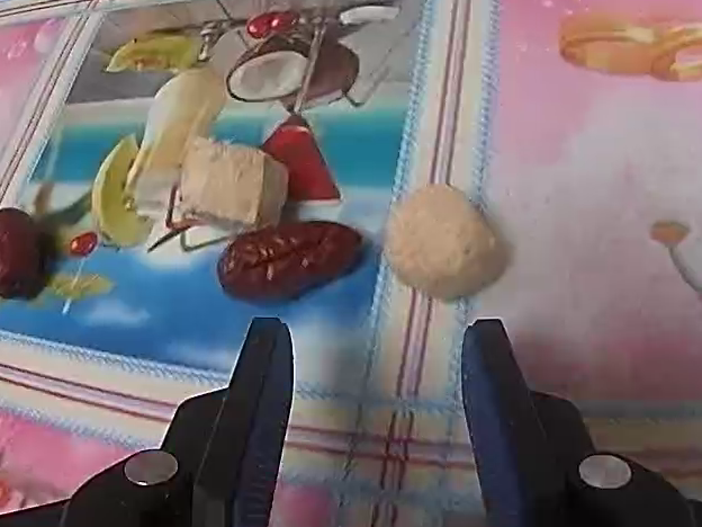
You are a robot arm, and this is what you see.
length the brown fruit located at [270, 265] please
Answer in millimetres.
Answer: Approx. 33 mm
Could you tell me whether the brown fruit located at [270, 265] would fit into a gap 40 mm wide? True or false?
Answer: True
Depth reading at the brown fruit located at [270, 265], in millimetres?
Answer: Approx. 150 mm
